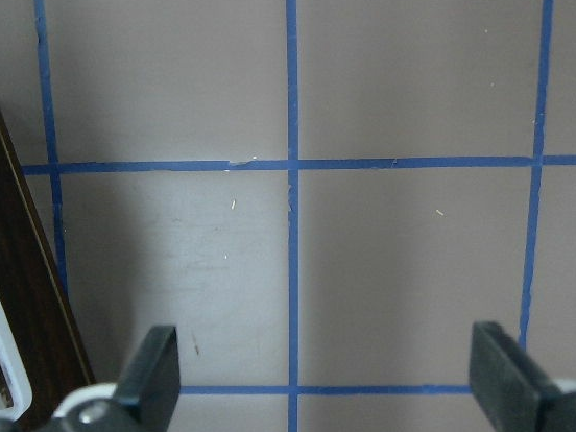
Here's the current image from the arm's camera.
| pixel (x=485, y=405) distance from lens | 13.3cm |
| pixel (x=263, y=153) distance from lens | 47.4cm |
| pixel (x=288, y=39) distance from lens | 45.5cm |
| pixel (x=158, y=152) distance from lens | 47.6cm |
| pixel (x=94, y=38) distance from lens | 45.8cm |
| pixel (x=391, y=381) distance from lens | 51.3cm |
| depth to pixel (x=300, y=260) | 49.2cm |
